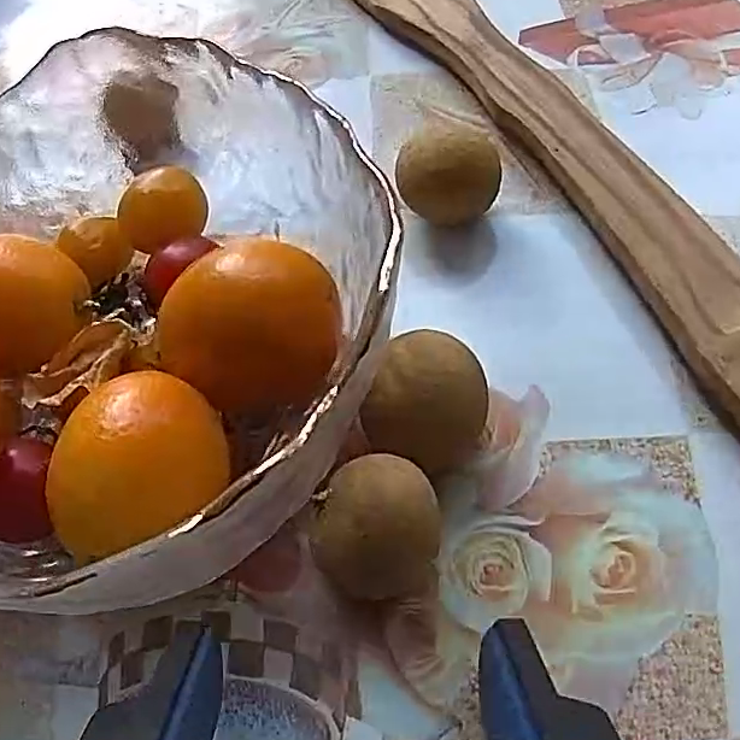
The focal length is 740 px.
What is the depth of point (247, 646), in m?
0.139
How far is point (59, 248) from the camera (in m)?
0.162
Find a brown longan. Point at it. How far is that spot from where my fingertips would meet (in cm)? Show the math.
Where the fingertips would meet: pixel (352, 659), depth ≈ 12.9 cm
Brown longan: pixel (375, 528), depth ≈ 12.4 cm
Forward = object depth - fingertip depth = 12.4 - 12.9 = -0.5 cm
Right of the fingertips ≈ 0.4 cm
Down from the fingertips ≈ -2.4 cm
Distance = √(forward² + right² + down²) = √((-0.5)² + 0.4² + (-2.4)²) = 2.5 cm
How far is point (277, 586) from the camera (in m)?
0.143
